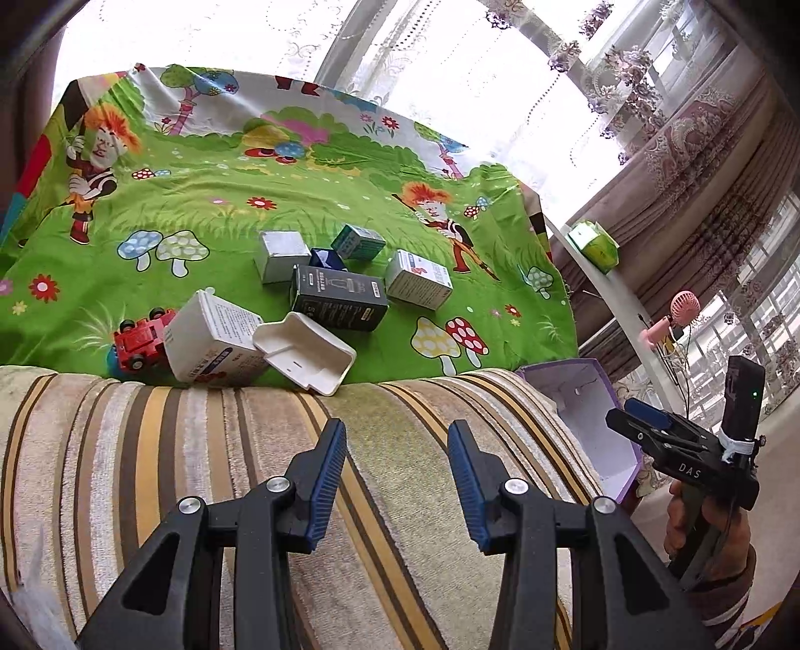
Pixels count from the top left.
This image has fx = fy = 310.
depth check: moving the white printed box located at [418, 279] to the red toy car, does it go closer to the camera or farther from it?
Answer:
closer
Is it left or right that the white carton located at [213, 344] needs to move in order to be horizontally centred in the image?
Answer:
right
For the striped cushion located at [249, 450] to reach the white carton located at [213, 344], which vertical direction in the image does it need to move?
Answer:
up
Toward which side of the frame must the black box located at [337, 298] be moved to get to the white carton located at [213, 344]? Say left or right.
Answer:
left
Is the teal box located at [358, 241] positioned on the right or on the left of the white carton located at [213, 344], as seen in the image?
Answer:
right
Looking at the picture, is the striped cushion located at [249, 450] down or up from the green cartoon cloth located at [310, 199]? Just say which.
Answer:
down
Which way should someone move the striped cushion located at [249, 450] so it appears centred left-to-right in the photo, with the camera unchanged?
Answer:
right
